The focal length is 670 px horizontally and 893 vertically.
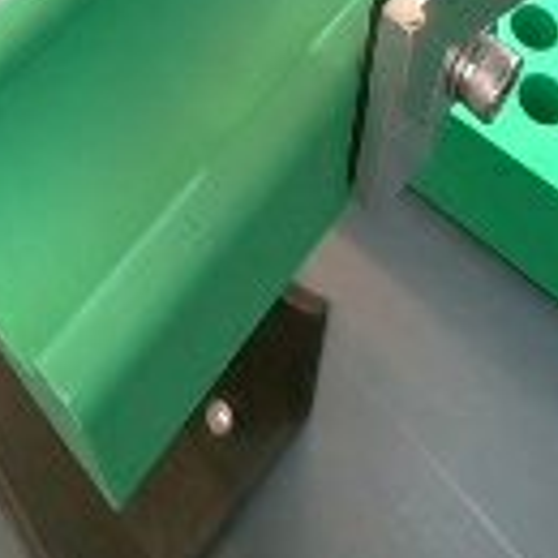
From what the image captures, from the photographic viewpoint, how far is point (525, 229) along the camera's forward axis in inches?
11.53

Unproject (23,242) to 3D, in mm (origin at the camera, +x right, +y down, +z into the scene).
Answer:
(-48, -5, 123)

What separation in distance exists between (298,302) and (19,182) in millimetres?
115

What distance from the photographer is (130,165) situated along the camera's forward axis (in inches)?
5.14

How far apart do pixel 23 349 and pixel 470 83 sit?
8.7cm

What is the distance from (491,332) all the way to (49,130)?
223mm

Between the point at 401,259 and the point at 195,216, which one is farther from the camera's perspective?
the point at 401,259

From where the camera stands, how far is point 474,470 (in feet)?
0.91

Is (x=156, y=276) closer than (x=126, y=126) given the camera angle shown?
Yes

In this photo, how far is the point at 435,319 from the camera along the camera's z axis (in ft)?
0.99

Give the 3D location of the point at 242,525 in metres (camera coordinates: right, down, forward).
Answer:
(-0.014, 0.070, 0.266)

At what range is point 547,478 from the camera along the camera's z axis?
0.912 ft

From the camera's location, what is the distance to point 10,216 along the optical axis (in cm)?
12.3

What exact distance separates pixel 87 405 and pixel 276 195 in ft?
0.14

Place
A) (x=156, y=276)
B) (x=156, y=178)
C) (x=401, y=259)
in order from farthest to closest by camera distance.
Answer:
(x=401, y=259) > (x=156, y=178) > (x=156, y=276)

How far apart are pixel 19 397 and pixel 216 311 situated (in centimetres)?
16.9

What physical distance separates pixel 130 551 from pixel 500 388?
157 mm

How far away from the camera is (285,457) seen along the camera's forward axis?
27.6 centimetres

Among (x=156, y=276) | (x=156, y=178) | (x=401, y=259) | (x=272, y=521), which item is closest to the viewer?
(x=156, y=276)

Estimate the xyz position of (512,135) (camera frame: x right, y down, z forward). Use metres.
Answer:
(0.096, -0.045, 0.277)

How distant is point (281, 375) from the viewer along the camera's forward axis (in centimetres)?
26.9

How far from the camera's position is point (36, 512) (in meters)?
0.23

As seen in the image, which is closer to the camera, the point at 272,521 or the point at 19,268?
the point at 19,268
